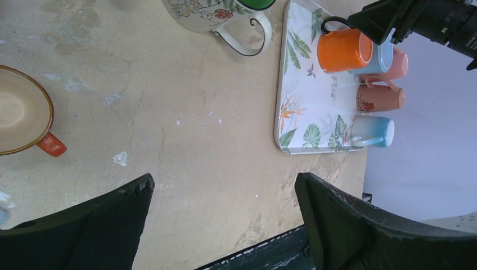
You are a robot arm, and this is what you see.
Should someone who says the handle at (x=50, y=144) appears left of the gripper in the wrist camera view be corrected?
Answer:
No.
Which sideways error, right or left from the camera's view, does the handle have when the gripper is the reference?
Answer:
Left.
